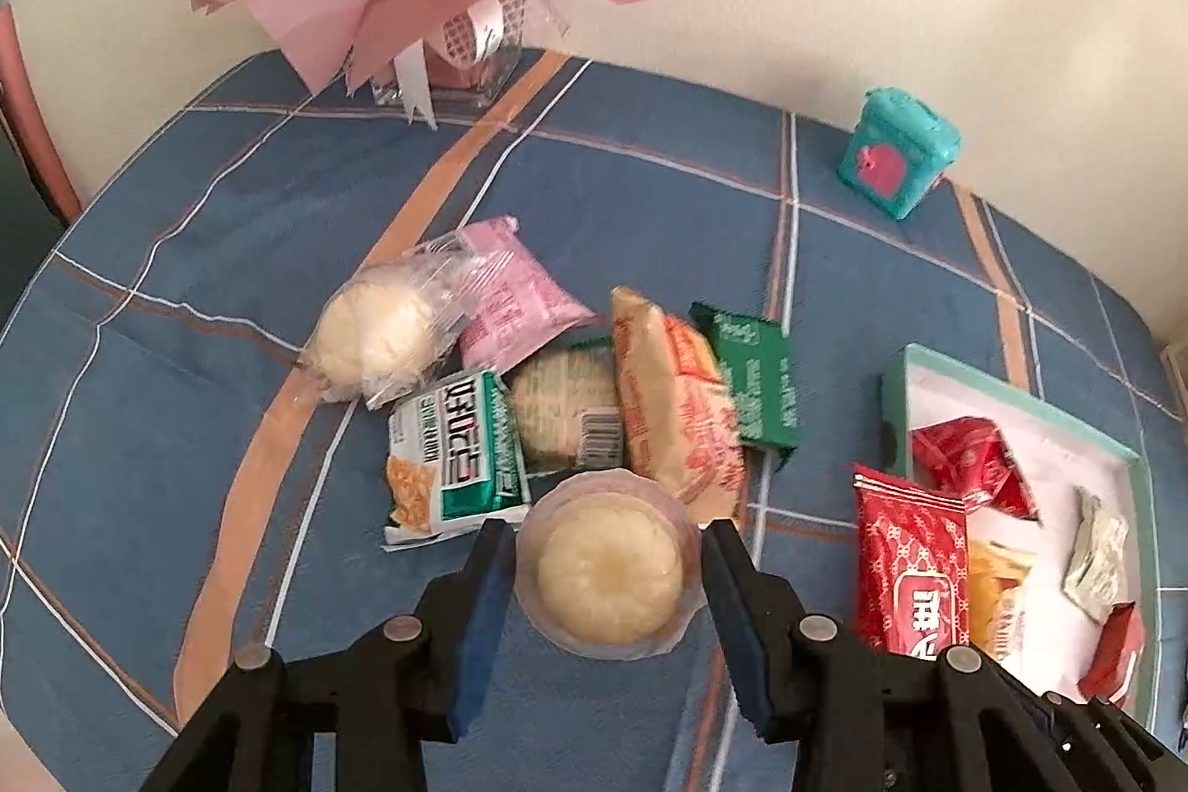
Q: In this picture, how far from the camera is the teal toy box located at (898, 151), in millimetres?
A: 311
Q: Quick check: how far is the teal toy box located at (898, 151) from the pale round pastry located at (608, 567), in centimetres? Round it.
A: 39
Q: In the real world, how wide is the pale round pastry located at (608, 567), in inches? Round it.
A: 1
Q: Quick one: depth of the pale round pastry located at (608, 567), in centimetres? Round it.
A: 9
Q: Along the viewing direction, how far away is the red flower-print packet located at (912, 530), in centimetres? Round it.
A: 14
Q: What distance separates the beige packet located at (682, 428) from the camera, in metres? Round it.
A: 0.19
